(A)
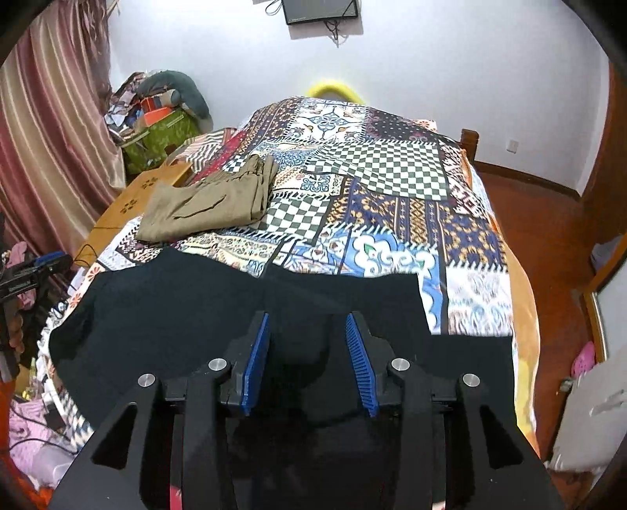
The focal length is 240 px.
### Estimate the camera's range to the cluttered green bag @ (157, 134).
I'd estimate 46.4 inches.

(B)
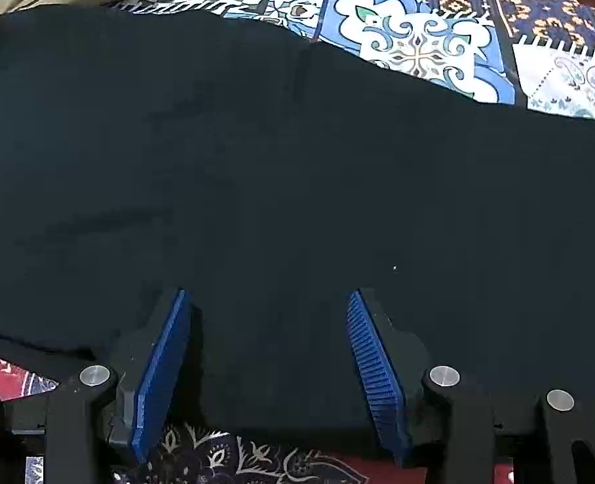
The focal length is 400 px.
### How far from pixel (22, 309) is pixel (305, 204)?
Around 4.4 inches.

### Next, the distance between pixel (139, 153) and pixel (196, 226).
Close to 1.8 inches.

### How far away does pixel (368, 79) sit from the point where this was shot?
7.6 inches.

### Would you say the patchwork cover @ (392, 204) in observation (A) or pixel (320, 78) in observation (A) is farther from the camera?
Looks like pixel (320, 78) in observation (A).

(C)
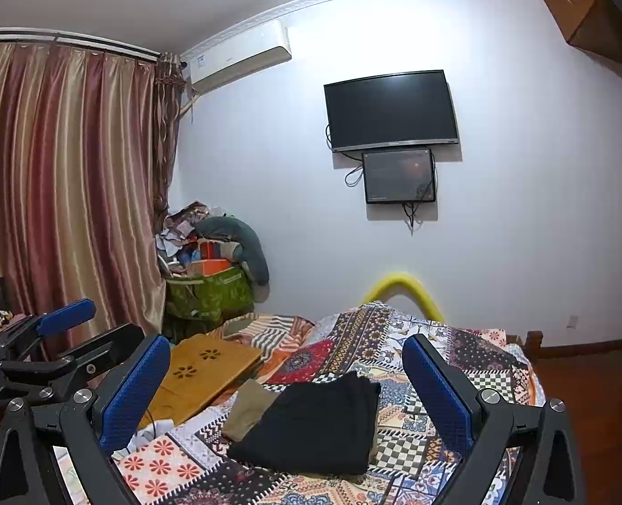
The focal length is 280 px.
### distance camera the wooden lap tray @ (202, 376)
The wooden lap tray @ (202, 376) sits about 30.7 inches away.

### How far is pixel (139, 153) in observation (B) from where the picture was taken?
About 6.3 inches from the camera.

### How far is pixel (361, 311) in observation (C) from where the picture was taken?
The depth is 37.5 inches.

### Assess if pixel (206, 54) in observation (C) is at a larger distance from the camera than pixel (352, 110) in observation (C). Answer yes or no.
Yes

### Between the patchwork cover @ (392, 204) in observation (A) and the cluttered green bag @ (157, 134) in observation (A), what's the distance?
I get 60.6 inches.

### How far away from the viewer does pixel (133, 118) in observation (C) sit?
Close to 62.9 inches.

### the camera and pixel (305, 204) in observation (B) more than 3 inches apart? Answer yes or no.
Yes

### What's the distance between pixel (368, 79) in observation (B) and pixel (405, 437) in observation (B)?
Looks like 6.8 inches.

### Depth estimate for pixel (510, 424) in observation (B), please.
Pixel (510, 424) in observation (B) sits about 2.8 inches away.

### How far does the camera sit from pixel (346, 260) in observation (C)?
About 67.2 inches from the camera.

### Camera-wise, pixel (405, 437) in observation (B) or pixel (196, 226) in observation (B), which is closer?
Pixel (405, 437) in observation (B) is the nearer one.

